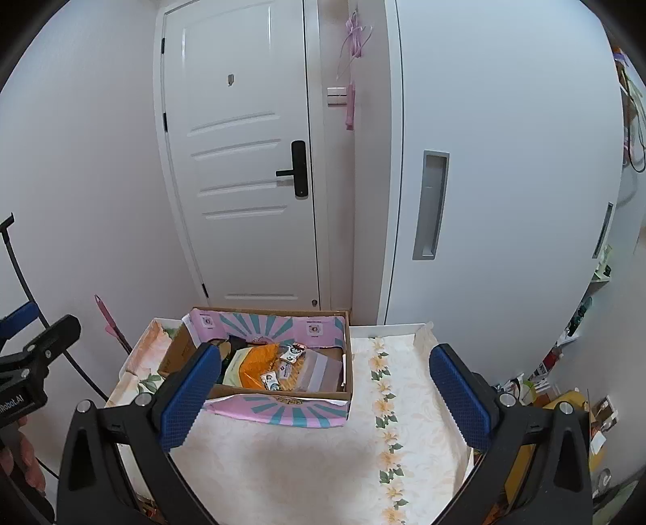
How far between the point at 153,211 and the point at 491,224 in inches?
54.19

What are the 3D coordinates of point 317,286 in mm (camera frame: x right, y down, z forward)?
(-33, 61, 1460)

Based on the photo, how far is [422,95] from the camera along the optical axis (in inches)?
10.87

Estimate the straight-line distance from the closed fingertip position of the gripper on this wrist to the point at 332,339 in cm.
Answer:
34.9

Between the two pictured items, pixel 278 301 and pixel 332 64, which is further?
pixel 278 301

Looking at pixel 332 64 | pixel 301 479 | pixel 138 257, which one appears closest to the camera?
pixel 301 479

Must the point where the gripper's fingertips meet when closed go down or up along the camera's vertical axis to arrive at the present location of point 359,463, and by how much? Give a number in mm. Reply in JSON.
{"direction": "down", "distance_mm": 246}

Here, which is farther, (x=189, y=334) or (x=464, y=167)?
(x=189, y=334)

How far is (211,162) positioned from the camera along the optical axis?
1.061 m

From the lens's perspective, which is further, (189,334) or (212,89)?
(212,89)

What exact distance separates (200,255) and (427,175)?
1.352 metres

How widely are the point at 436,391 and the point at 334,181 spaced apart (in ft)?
3.261

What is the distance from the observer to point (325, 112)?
92.9 cm

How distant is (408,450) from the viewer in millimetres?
300

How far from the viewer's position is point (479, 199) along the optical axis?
0.364 meters

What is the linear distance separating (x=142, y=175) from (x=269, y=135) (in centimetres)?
66.3

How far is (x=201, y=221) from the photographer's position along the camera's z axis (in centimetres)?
123.8

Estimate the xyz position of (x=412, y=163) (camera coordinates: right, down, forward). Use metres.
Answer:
(0.139, -0.175, 0.342)

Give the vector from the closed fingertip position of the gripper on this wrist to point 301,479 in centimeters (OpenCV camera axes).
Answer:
(-3.3, 26.2, 14.3)

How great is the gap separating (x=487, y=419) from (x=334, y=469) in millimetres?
334

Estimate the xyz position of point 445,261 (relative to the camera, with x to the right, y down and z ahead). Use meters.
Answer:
(0.236, -0.028, 0.438)

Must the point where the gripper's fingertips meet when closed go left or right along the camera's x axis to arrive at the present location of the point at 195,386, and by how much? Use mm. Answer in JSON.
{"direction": "left", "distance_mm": 52}

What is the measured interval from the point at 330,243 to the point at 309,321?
89.5 cm

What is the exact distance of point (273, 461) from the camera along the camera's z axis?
29.7 centimetres

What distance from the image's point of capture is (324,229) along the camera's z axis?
49.50 inches

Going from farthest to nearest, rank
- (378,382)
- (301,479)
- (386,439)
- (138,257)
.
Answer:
(138,257) → (378,382) → (386,439) → (301,479)

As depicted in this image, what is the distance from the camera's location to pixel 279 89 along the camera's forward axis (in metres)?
0.867
